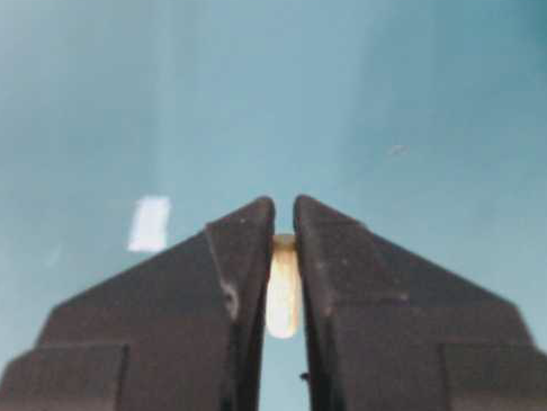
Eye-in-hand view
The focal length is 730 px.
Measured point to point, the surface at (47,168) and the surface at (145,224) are 36 mm apart.
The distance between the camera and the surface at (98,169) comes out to 237 mm.
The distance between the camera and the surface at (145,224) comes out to 241 mm.
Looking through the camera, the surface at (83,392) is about 70 mm away.
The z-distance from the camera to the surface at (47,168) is 236 mm.
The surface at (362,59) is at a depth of 236 mm.
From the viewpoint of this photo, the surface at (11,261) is 241 mm away.
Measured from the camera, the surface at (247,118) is 238 mm away.
